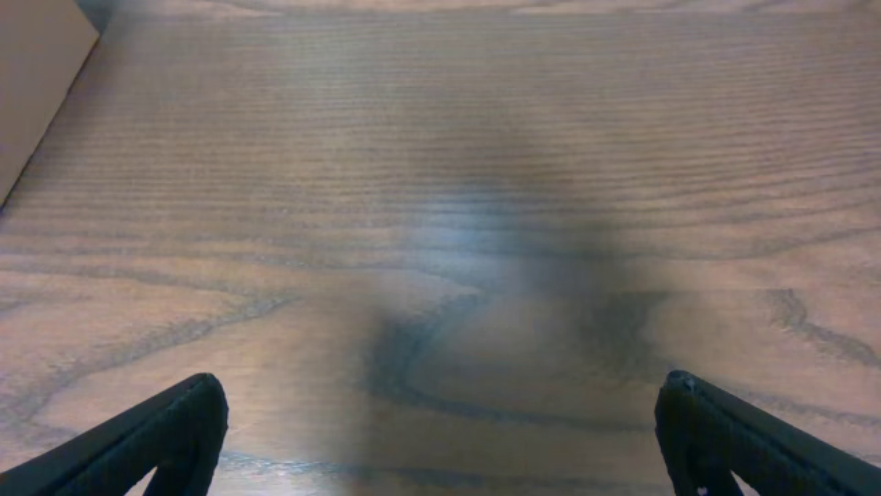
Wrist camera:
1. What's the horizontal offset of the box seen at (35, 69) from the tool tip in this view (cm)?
left by 19.9 cm
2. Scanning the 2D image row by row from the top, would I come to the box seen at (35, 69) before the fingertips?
yes
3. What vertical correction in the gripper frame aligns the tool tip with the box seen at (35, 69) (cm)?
up by 6.0 cm
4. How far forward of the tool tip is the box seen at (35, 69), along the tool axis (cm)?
16.2 cm
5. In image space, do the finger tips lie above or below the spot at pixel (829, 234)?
below
